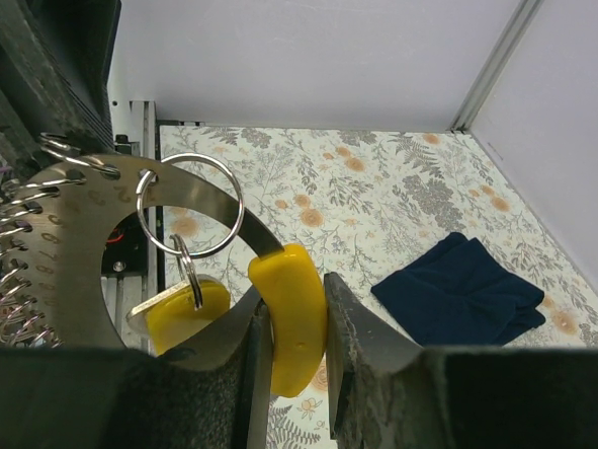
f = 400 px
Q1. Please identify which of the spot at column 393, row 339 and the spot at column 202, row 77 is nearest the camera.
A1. Closer: the spot at column 393, row 339

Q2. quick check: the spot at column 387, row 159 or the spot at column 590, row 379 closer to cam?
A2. I'd say the spot at column 590, row 379.

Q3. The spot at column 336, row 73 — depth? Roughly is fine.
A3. Approximately 813 mm.

